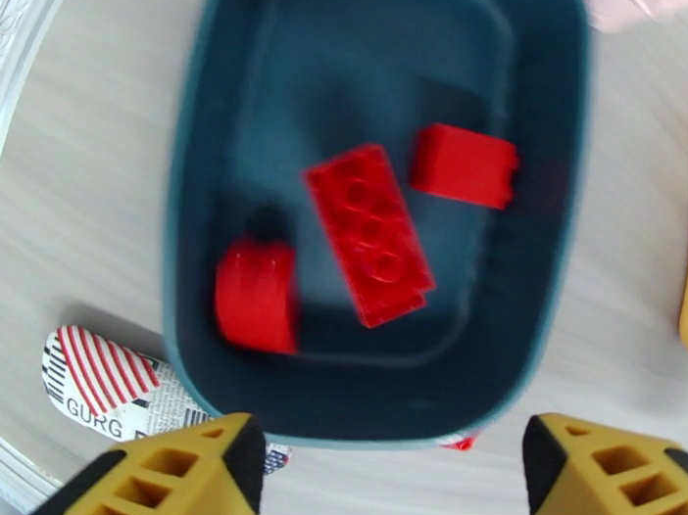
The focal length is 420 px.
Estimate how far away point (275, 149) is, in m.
0.196
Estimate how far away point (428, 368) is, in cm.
22.6
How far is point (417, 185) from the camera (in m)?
0.197
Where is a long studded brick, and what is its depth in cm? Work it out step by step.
Position in the image: (369, 235)
Endpoints: (332, 250), (411, 220)
Apparent span = √((411 - 332)² + (250 - 220)²) = 85 px
True span ≈ 3.5 cm
Depth = focal length × true span / apparent span = 420 × 3.5 / 85 = 17.3 cm
